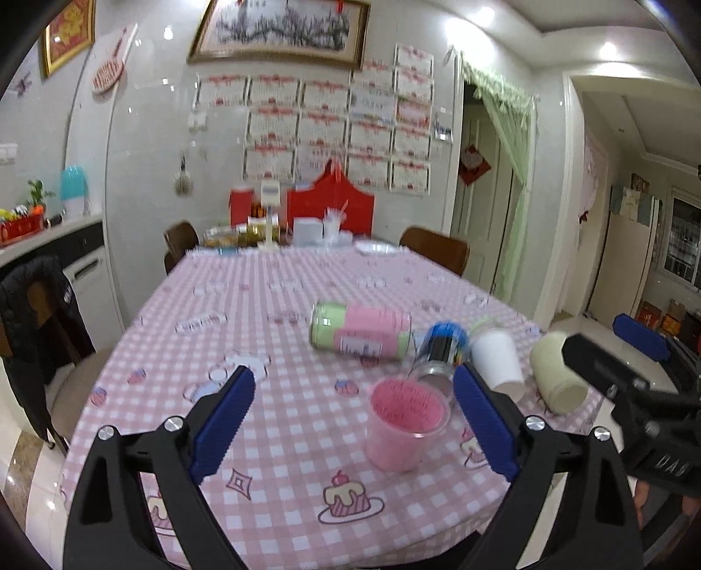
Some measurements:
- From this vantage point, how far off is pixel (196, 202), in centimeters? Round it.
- 116 cm
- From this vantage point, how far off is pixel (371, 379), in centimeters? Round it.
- 33 cm
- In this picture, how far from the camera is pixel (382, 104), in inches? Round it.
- 50 in
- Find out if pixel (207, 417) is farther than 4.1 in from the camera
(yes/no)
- no
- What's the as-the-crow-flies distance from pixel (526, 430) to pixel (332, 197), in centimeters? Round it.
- 123 cm
